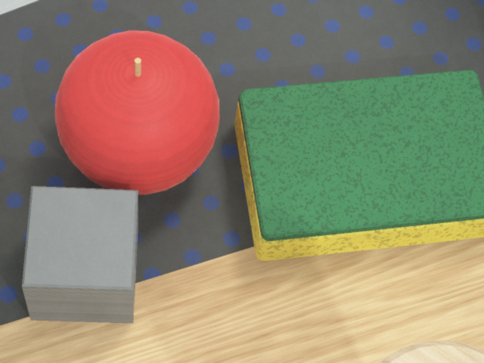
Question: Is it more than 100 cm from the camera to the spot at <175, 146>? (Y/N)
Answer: N

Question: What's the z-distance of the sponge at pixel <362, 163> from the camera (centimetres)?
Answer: 48.2

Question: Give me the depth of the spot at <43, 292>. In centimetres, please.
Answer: 43.8

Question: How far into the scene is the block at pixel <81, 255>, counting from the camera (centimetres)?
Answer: 43.9

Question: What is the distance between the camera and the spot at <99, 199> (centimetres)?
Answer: 45.0

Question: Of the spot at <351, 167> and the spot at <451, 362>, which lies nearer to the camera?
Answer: spot at <451, 362>

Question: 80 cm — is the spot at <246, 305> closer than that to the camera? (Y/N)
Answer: Y

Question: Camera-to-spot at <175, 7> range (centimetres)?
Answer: 54.4

